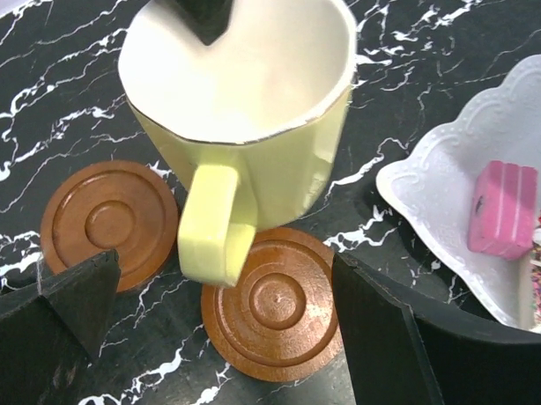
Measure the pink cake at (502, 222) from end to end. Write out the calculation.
Actual span ~ 6.9 cm
Opposite edges: (496, 256), (514, 165)
Apparent span = sqrt((514 - 496)**2 + (256 - 165)**2) = 93 px
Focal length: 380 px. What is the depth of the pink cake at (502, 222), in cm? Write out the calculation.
Distance from the camera = focal length * actual span / apparent span = 380 * 6.9 / 93 = 28.2 cm
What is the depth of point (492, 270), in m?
0.282
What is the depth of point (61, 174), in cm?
32.6
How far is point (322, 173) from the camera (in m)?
0.158
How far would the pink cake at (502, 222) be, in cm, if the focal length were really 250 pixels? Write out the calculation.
Distance from the camera = focal length * actual span / apparent span = 250 * 6.9 / 93 = 18.5 cm
